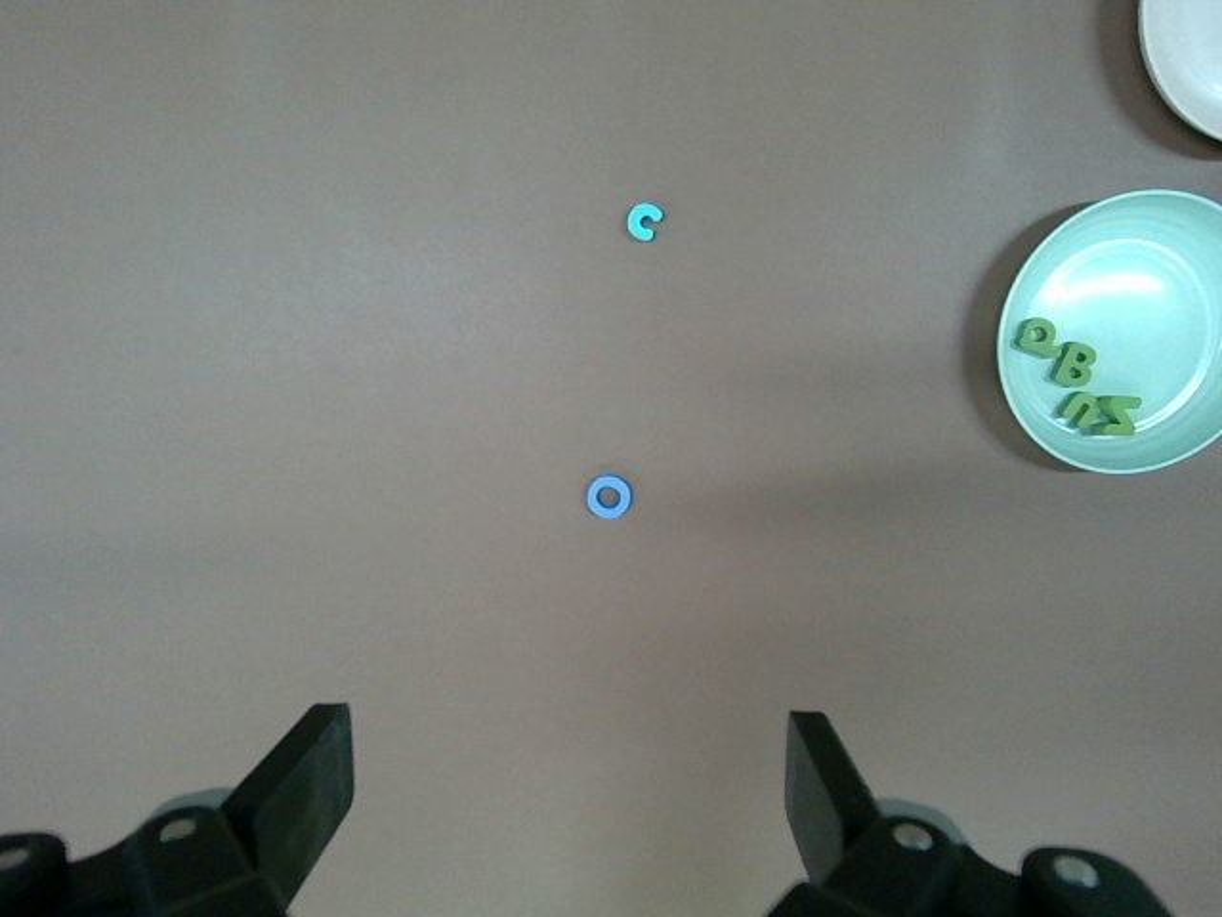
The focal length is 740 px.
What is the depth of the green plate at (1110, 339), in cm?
52.3
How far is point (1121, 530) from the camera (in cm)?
57.2
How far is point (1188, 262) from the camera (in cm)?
52.8
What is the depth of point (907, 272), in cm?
53.6
